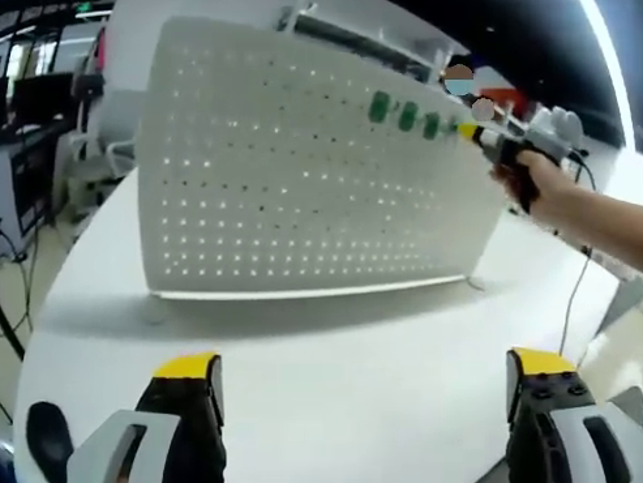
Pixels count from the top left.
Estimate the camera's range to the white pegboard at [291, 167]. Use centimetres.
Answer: Roughly 34.4 cm
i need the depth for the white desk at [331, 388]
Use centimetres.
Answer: Roughly 31.1 cm
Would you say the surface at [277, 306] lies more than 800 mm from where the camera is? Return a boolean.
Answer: False
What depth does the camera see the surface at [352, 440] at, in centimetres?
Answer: Roughly 24.7 cm
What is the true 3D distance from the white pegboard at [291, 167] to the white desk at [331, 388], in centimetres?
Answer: Roughly 28.1 cm
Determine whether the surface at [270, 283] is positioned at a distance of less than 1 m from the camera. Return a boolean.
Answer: True
